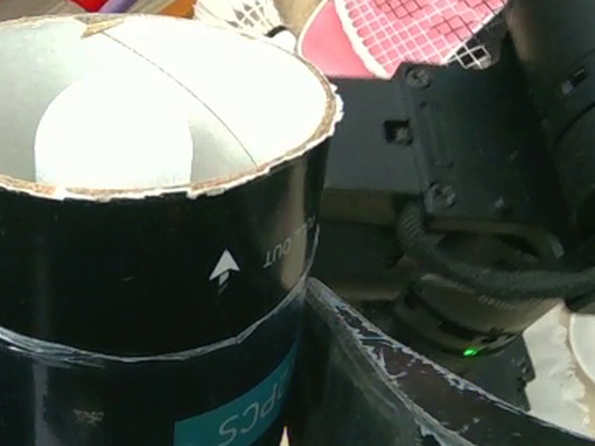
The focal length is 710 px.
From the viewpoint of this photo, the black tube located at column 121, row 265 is 8 cm away.
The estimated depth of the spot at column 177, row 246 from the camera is 9 cm.
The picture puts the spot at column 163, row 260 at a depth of 9 cm.
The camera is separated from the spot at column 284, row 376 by 12 cm.
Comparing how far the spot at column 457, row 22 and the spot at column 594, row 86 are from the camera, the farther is the spot at column 457, row 22.
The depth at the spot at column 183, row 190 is 8 cm.
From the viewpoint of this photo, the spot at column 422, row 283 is 22 cm away.
